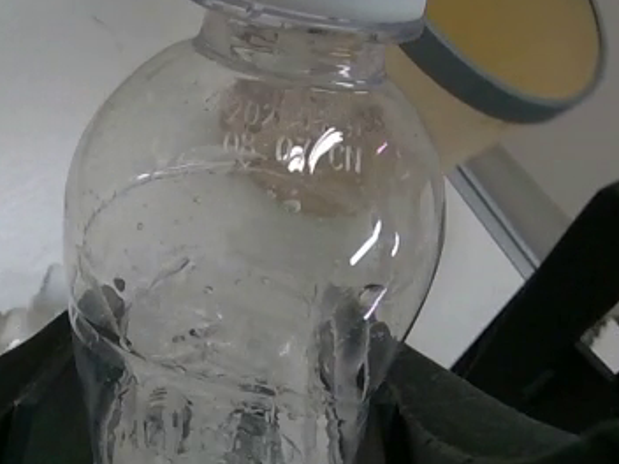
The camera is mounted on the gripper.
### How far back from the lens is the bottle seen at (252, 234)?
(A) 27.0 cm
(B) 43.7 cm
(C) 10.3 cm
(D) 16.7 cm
C

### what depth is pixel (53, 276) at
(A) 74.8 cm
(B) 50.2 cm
B

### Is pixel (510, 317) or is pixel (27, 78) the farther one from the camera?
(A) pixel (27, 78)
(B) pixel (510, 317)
A

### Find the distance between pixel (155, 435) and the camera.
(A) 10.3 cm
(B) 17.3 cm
A

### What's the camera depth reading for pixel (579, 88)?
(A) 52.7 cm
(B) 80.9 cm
A

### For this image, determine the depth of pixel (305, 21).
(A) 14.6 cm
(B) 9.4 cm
B

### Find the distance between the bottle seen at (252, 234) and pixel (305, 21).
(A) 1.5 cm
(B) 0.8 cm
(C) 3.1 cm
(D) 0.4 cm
C

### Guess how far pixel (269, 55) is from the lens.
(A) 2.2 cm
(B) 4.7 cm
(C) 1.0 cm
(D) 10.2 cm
D

